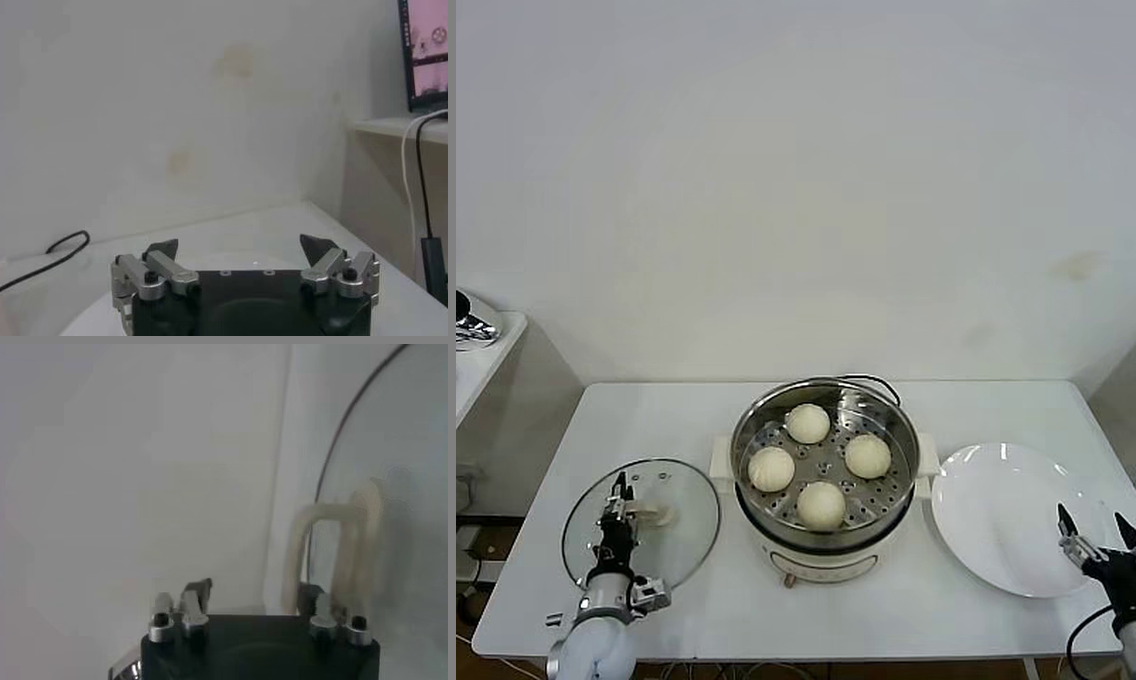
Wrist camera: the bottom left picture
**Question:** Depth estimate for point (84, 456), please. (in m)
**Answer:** That's 0.516 meters.

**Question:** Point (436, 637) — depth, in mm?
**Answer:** About 152 millimeters from the camera.

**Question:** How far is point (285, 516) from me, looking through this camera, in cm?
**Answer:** Approximately 45.2 centimeters.

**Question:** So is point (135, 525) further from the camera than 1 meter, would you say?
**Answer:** No

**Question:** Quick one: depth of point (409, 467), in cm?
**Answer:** The depth is 17.8 centimeters.

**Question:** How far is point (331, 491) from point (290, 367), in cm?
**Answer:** Around 26.5 centimeters, point to point.

